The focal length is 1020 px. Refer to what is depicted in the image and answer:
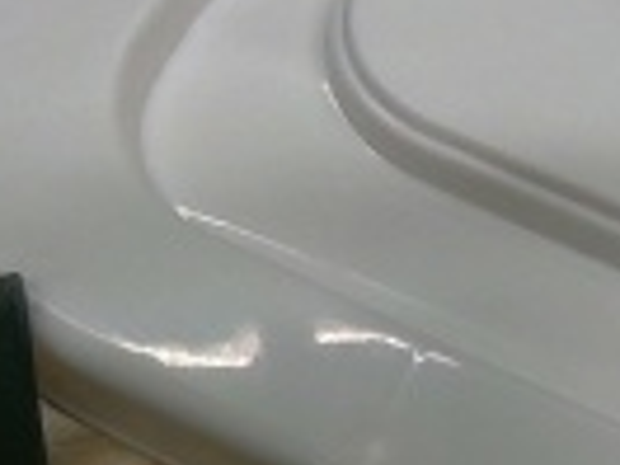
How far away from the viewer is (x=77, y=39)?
0.116m

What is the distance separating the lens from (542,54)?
0.116m

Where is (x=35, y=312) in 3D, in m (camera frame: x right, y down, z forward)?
(-0.026, 0.008, 0.101)

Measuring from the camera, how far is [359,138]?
0.115 m

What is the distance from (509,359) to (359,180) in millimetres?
26

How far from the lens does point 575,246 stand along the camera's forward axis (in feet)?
0.353

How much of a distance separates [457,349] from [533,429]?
0.010m

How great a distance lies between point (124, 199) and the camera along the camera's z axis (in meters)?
0.106

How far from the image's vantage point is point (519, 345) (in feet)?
0.335

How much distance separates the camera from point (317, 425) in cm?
9.3

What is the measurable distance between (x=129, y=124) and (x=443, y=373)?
4.3 cm

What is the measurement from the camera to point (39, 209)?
106 millimetres

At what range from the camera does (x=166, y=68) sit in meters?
0.118

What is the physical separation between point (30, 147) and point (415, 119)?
0.040 metres

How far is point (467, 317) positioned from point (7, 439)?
0.046 m

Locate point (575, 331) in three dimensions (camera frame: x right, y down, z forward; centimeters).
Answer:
(2.8, 1.0, 10.3)

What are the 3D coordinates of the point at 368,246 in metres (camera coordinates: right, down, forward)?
(0.007, 0.002, 0.109)
